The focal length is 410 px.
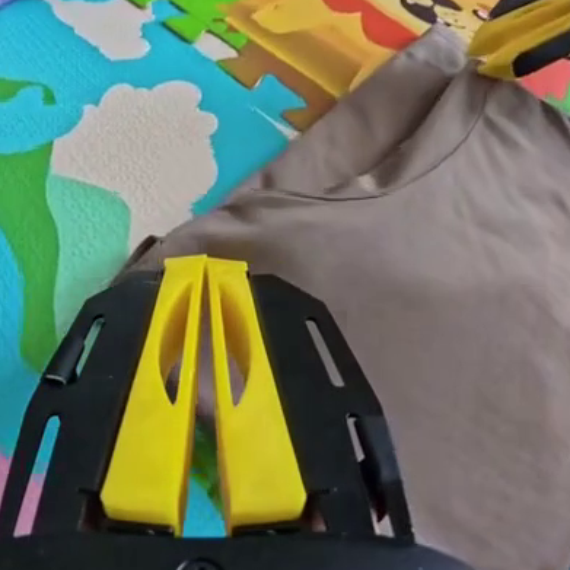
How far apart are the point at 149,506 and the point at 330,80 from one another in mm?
404

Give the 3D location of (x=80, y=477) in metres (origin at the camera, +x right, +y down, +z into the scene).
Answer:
(-0.034, 0.034, 0.061)

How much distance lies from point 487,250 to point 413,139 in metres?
0.11

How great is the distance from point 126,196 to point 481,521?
343 millimetres

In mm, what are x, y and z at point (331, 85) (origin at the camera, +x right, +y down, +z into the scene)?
(52, -195, 376)

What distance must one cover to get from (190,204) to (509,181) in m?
0.28

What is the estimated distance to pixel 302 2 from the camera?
44.0cm

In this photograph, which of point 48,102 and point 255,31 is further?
point 255,31

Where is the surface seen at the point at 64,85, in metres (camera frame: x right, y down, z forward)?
(-0.202, -0.188, 0.316)

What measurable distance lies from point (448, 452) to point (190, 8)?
0.50m

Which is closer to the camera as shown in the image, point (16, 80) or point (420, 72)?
point (16, 80)

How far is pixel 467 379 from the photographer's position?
0.26 metres

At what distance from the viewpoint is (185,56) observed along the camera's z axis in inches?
14.17

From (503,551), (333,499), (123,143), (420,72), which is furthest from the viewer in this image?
(420,72)

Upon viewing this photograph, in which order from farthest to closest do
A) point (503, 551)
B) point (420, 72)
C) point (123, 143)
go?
point (420, 72)
point (123, 143)
point (503, 551)

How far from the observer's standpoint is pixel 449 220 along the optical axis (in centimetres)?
29.9

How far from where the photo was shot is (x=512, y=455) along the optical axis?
0.841 feet

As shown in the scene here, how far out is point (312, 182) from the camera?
291 mm

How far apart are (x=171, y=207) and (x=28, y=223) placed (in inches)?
4.27

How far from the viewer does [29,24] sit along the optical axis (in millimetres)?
345

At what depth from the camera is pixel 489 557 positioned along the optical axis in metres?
0.23

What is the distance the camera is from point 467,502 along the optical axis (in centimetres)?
24.1

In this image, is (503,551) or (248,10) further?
(248,10)
